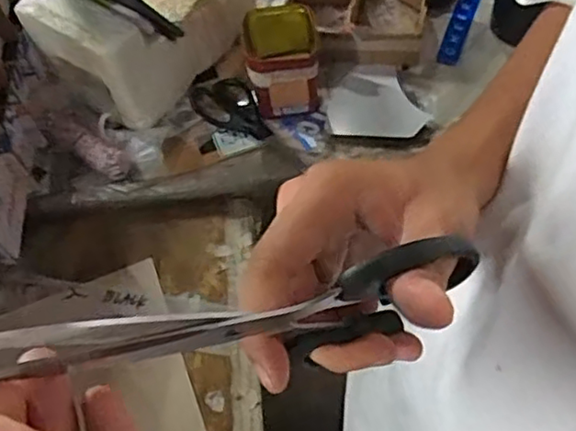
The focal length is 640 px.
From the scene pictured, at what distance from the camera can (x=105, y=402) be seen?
18.8cm

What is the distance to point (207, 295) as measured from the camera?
69.6 centimetres

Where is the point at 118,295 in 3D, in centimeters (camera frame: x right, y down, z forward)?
(-18.3, 8.5, 70.4)

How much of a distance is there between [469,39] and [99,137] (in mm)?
471

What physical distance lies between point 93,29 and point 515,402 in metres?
0.54

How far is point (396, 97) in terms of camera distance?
0.76 m

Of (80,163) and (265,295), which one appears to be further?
(80,163)

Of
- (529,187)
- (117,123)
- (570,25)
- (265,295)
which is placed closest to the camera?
(265,295)

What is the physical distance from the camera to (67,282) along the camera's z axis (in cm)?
71.3

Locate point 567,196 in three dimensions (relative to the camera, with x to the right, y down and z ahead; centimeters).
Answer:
(11.3, -0.8, 25.3)

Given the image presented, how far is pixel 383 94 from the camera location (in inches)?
30.11

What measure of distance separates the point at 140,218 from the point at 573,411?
0.56 m

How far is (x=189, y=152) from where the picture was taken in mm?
742

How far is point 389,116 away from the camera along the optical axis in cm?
74.6

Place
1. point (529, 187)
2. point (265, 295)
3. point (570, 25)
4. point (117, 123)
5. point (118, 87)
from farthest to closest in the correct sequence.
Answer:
1. point (117, 123)
2. point (118, 87)
3. point (529, 187)
4. point (570, 25)
5. point (265, 295)

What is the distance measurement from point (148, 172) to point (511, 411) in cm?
52.4

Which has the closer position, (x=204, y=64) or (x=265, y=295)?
(x=265, y=295)

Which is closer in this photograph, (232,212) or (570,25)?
(570,25)

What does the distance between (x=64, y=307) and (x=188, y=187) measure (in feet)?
0.60

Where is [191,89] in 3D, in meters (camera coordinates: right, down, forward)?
(-0.119, -0.156, 0.784)

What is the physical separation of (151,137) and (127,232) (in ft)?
0.36

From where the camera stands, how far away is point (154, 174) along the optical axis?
2.404 ft

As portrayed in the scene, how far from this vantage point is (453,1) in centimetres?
83.5
